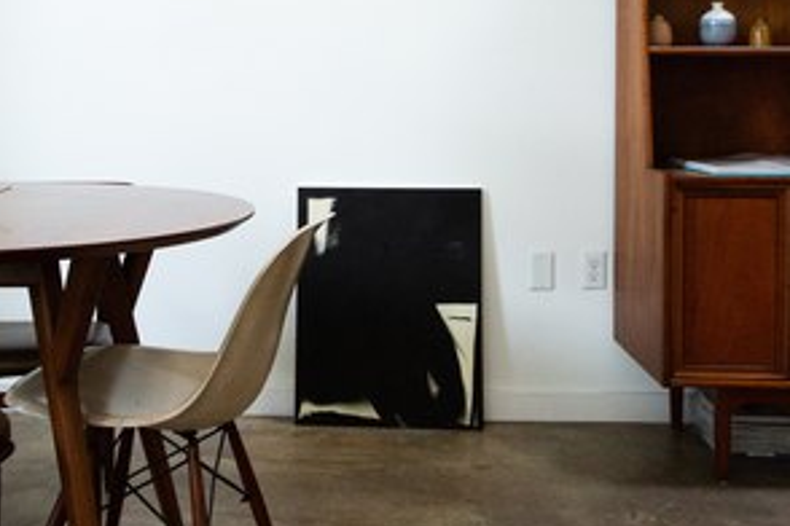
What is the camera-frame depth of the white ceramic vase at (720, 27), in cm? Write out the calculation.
Edges: (717, 0), (717, 48)
True size parallel to the image plane ≈ 13.9 cm
Size in pixels = 48 − 0 = 48 px
Focal length ≈ 1020 px
Depth = focal length × true size ÷ size in pixels = 1020 × 13.9 ÷ 48 = 295.4 cm
